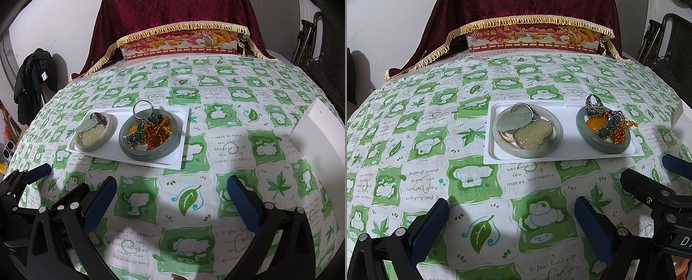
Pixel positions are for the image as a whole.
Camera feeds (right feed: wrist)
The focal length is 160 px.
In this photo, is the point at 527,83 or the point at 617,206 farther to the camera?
the point at 527,83

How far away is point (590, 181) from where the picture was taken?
0.12 metres

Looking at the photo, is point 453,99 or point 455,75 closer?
point 453,99

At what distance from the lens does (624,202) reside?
0.351ft

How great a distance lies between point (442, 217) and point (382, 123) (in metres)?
0.20

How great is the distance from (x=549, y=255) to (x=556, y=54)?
393 mm

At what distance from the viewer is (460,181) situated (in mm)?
117

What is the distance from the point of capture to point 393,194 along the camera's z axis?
3.99 inches

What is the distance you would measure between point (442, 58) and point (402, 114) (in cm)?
28.4

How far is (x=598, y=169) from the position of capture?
0.13 meters

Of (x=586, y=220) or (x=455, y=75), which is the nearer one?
(x=586, y=220)

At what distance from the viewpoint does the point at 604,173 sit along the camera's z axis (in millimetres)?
127

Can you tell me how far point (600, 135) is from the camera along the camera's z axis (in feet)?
0.47

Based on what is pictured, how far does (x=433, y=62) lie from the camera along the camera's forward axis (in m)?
0.35

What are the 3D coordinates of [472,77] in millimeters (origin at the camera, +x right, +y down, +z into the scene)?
(-79, -111, 243)

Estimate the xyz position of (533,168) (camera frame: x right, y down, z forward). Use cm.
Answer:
(1.2, 2.4, 13.0)

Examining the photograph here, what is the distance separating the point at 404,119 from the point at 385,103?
0.393ft

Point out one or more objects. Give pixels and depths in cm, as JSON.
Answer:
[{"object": "tray", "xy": [563, 158], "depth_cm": 13.6}]
